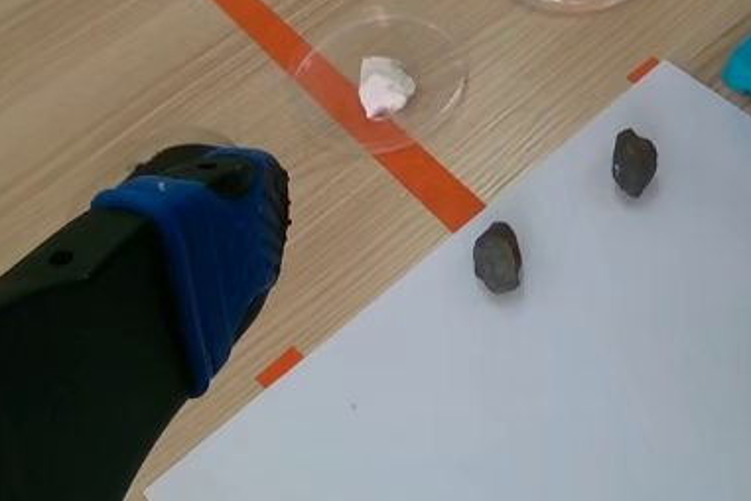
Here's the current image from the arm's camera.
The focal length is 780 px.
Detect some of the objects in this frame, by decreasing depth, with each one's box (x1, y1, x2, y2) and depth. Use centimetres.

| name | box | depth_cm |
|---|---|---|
| clear petri dish | [292, 8, 467, 154] | 38.8 |
| white chunk | [359, 57, 416, 118] | 37.3 |
| dark gray stone | [613, 128, 658, 197] | 32.5 |
| dark gray stone | [473, 221, 522, 294] | 30.9 |

